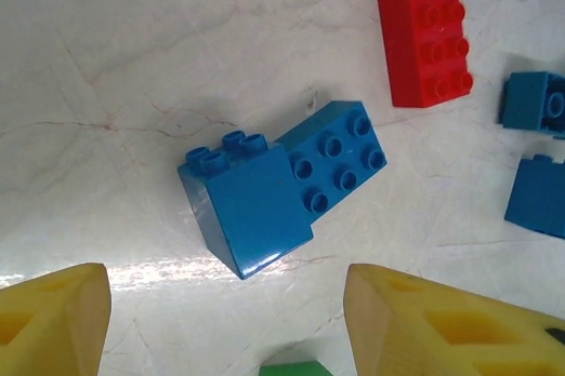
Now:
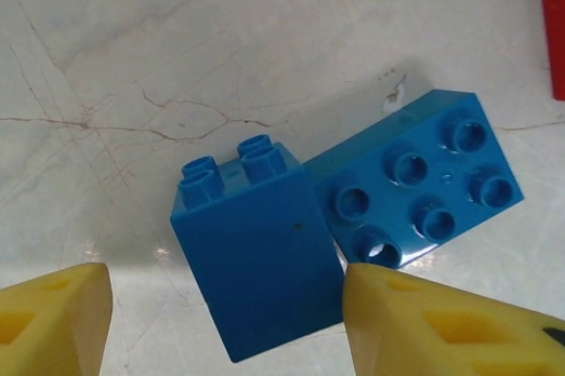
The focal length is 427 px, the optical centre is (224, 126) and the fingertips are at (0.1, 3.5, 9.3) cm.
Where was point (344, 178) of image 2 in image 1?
[297, 155]
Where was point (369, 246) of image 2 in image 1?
[312, 196]
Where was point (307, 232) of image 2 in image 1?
[285, 186]
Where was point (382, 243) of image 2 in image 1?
[319, 194]
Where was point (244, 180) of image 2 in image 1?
[244, 156]
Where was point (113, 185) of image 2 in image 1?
[127, 173]
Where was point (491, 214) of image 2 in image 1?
[373, 173]
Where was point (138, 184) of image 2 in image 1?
[146, 171]
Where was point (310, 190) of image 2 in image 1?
[286, 159]
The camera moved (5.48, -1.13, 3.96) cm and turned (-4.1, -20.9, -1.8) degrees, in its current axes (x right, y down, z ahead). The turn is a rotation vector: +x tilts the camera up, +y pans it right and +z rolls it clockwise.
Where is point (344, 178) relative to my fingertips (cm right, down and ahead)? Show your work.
Same point in image 1: (297, 155)
Lens distortion: small
Without the rotation = (297, 155) rotated by (4.1, 20.9, 1.8) degrees = (475, 131)
Parallax in x = 475 - 344 = 131 px
Pixels from centre = 475 - 224 = 251 px
Depth = (focal length · move right - pixels from centre · move ahead) / parallax = (427 · 5.48 - 251 · 3.96) / 131 = (2339.96 - 993.96) / 131 = 1346 / 131 = 10.3 cm
Right of the camera = (x - centre x) · depth / focal length = (344 - 224) · 10.3 / 427 = 2.9 cm
Down from the camera = (y - centre y) · depth / focal length = (178 - 126) · 10.3 / 427 = 1.3 cm
Offset = (right, down, depth) - fingertips = (2.9, 1.3, 10.3) - (0.1, 3.5, 9.3) = (2.8, -2.2, 1.0) cm
Is that point where the fingertips would close? no
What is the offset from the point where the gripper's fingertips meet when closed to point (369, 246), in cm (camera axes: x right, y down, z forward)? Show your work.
Same point in image 1: (312, 196)
Lens distortion: small
Without the rotation = (312, 196) rotated by (4.1, 20.9, 1.8) degrees = (492, 179)
Parallax in x = 492 - 369 = 123 px
Pixels from centre = 492 - 224 = 268 px
Depth = (focal length · move right - pixels from centre · move ahead) / parallax = (427 · 5.48 - 268 · 3.96) / 123 = (2339.96 - 1061.28) / 123 = 1278.68 / 123 = 10.4 cm
Right of the camera = (x - centre x) · depth / focal length = (369 - 224) · 10.4 / 427 = 3.5 cm
Down from the camera = (y - centre y) · depth / focal length = (246 - 126) · 10.4 / 427 = 2.9 cm
Offset = (right, down, depth) - fingertips = (3.5, 2.9, 10.4) - (0.1, 3.5, 9.3) = (3.4, -0.6, 1.1) cm
Is that point where the fingertips would close? maybe
